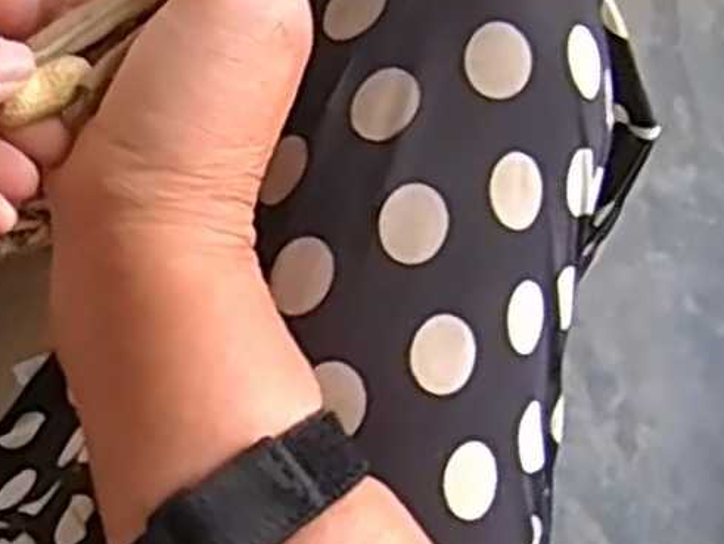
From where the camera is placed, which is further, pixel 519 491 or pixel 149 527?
pixel 519 491

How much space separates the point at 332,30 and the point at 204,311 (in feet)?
0.423

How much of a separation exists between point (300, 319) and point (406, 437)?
46mm

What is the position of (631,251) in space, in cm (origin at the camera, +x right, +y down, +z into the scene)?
(19.8, -1.6, 88.7)

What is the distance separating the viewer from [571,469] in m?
0.816

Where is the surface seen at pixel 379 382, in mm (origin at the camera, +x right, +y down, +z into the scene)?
(5, 32, 340)

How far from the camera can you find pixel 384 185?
35.2 centimetres

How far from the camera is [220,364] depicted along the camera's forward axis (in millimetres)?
285

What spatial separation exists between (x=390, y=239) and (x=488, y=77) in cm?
6.1

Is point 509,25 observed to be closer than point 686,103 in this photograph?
Yes

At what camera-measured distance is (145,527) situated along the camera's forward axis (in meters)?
0.284

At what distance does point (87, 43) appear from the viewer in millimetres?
320

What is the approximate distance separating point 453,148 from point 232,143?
0.080m

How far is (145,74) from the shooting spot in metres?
0.298

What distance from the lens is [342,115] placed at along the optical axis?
36.1 cm

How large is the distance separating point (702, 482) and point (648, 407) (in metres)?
0.061

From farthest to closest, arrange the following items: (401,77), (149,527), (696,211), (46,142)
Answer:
1. (696,211)
2. (401,77)
3. (46,142)
4. (149,527)

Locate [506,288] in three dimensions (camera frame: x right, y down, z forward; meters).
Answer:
(0.043, 0.005, 0.359)

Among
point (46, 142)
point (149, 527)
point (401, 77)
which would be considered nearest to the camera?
point (149, 527)

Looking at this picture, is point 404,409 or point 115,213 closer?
point 115,213

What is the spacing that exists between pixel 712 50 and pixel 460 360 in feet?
2.302

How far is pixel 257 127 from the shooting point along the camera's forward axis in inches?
12.22

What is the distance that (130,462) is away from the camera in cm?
29.0
